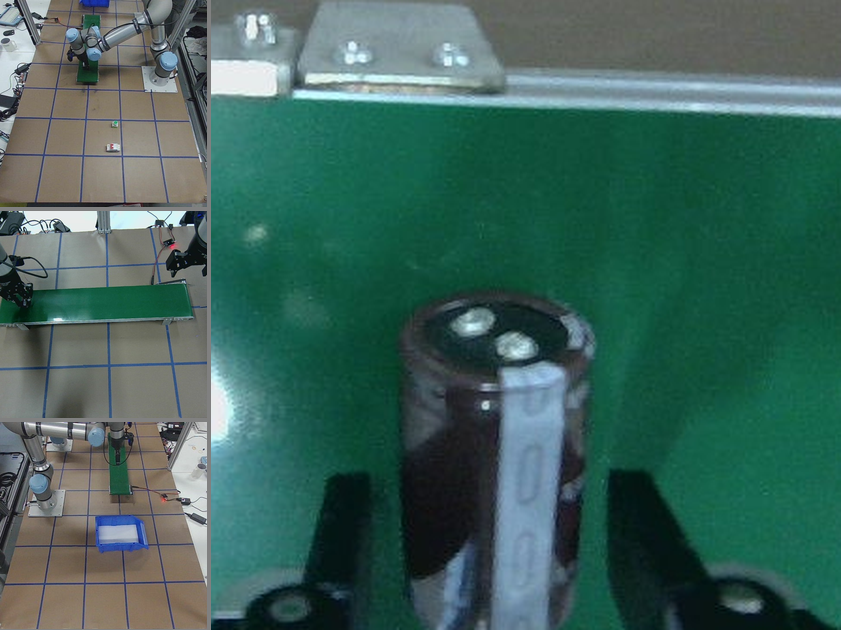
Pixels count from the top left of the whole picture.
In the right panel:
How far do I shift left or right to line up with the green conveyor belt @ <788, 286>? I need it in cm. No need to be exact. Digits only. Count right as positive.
+5
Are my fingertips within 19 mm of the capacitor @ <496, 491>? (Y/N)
N
